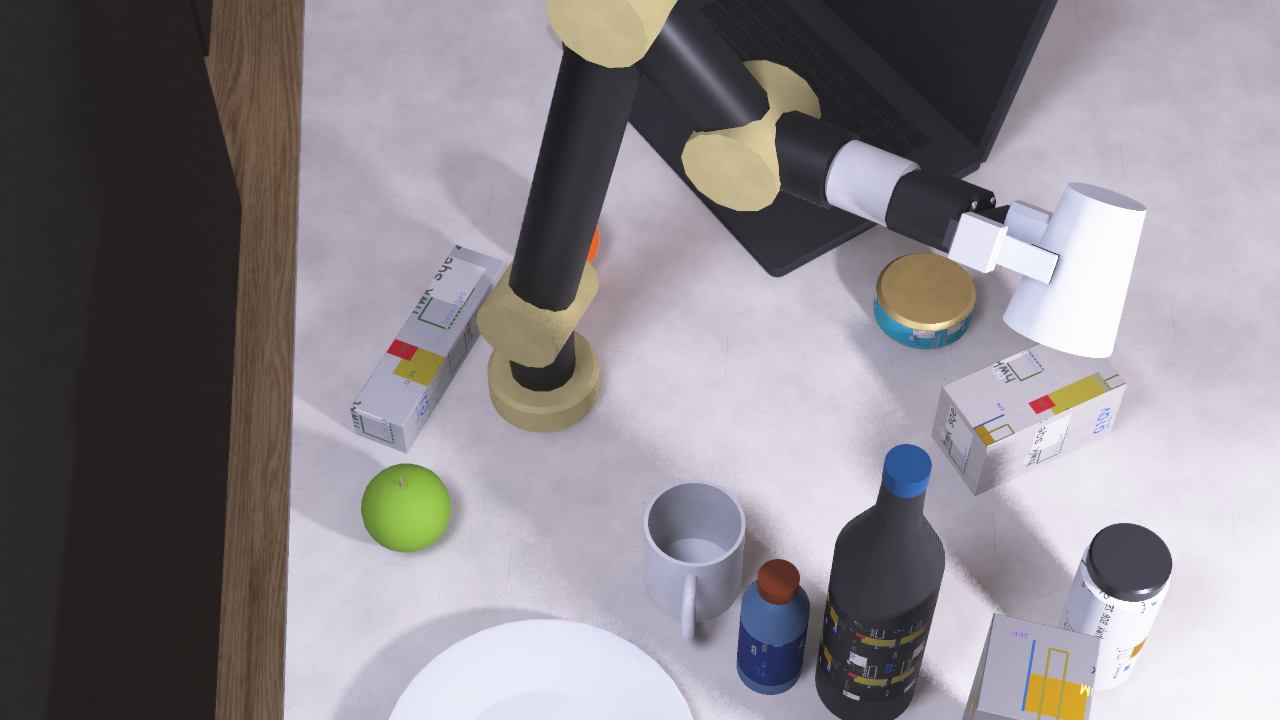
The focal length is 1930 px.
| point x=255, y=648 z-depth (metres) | 2.38 |
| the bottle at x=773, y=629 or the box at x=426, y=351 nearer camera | bottle |
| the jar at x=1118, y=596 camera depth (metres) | 1.35 |
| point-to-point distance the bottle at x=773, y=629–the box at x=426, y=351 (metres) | 0.40 |
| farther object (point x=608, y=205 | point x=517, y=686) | point x=608, y=205 |
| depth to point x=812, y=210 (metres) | 1.73 |
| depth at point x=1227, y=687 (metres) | 1.46 |
